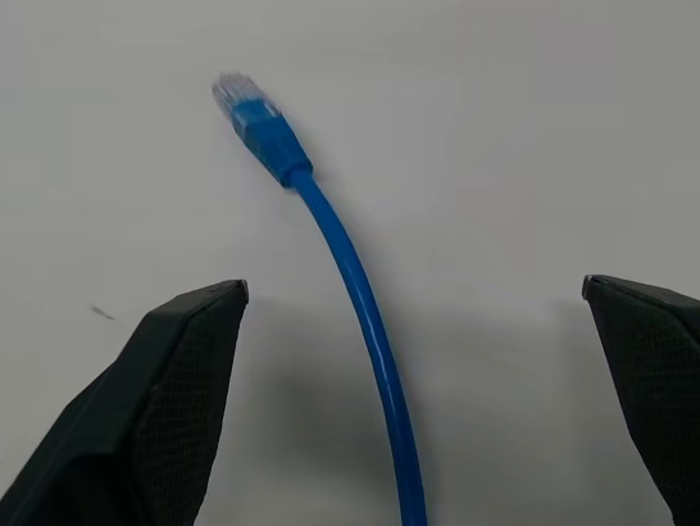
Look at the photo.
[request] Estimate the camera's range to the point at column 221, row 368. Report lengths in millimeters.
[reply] Depth: 88 millimeters.
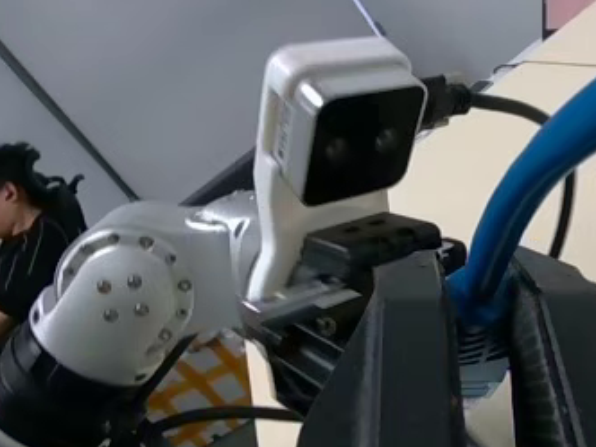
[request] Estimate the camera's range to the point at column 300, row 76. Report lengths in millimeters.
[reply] Depth: 202 millimeters.
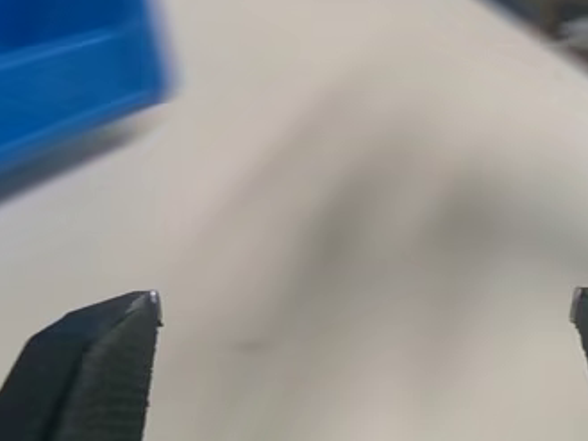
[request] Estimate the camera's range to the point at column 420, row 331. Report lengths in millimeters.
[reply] Depth: 242 millimeters.
